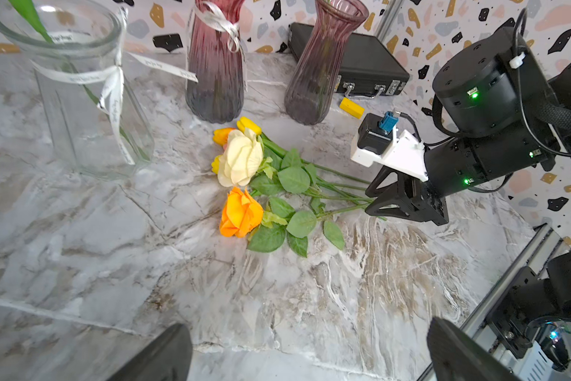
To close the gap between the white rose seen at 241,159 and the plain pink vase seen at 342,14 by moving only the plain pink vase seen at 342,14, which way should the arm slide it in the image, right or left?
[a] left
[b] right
a
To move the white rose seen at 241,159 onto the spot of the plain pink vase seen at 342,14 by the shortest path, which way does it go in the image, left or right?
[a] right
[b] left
a
